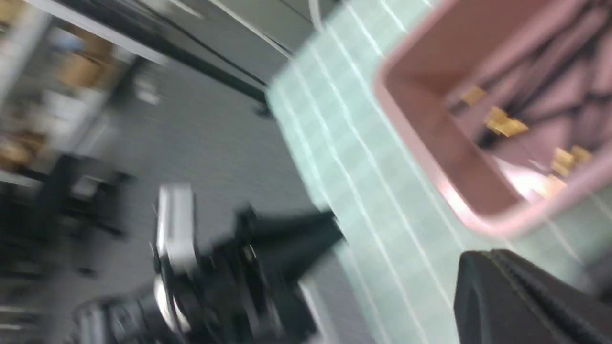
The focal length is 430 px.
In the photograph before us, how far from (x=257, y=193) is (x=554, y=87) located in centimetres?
146.6

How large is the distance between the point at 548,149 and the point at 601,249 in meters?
0.091

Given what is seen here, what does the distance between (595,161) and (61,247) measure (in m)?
3.642

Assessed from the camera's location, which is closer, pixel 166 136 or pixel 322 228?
pixel 322 228

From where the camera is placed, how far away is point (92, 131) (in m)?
3.281

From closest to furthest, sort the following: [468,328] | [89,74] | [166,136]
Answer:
[468,328] < [166,136] < [89,74]

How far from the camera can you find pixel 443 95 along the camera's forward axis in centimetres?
46.1

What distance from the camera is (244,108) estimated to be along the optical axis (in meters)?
2.036

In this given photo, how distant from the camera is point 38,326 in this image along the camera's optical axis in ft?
9.801

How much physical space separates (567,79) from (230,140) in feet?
5.823

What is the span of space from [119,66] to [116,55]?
0.084 meters

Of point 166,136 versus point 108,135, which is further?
point 108,135

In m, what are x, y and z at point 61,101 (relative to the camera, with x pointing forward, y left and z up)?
(3.102, 1.738, 0.531)

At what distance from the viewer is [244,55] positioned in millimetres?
2074

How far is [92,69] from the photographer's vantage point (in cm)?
308.0

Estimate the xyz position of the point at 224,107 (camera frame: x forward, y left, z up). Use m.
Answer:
(2.171, 0.405, 0.342)

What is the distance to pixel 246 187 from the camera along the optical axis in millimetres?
1850

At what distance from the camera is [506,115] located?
40.7 cm

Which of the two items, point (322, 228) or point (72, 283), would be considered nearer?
point (322, 228)

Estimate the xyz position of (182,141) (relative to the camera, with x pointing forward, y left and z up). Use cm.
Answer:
(240.2, 68.3, 19.0)

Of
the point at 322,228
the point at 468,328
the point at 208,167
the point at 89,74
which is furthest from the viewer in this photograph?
the point at 89,74

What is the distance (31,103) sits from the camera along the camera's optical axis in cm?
302.0

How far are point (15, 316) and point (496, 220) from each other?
11.345 feet
